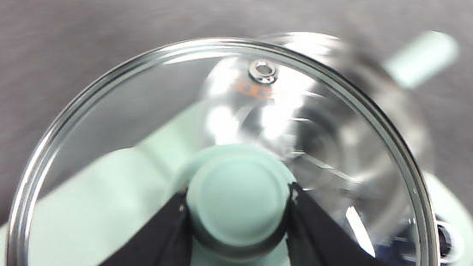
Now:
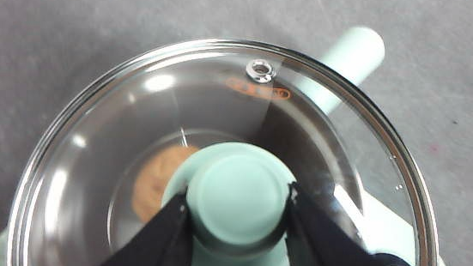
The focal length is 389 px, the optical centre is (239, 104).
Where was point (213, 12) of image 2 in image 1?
[303, 6]
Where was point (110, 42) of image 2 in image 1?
[218, 18]
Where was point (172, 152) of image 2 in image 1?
hidden
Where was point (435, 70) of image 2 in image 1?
out of view
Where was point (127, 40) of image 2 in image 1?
[232, 19]
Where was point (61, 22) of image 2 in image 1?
out of view
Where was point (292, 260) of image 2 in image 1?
on the gripper
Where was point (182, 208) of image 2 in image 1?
on the gripper
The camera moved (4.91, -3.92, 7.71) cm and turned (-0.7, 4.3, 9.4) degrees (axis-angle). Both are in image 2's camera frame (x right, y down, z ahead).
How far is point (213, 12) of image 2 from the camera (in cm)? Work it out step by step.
In image 1: (303, 6)
Lens distortion: small
With the camera's turn undone = (303, 6) rotated by (0.7, -4.3, -9.4) degrees = (257, -5)
Parallax in x = 257 - 213 = 44 px
Pixels from centre = 257 - 239 = 18 px
Depth = (focal length · move right - pixels from centre · move ahead) / parallax = (389 · 4.91 - 18 · 7.71) / 44 = (1909.99 - 138.78) / 44 = 1771.21 / 44 = 40.3 cm
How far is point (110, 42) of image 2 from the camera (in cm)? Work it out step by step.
In image 1: (218, 18)
Lens distortion: small
With the camera's turn undone = (218, 18) rotated by (0.7, -4.3, -9.4) degrees = (174, 19)
Parallax in x = 174 - 110 = 64 px
Pixels from centre = 174 - 239 = -65 px
Depth = (focal length · move right - pixels from centre · move ahead) / parallax = (389 · 4.91 - (-65) · 7.71) / 64 = (1909.99 - (-501.15)) / 64 = 2411.14 / 64 = 37.7 cm
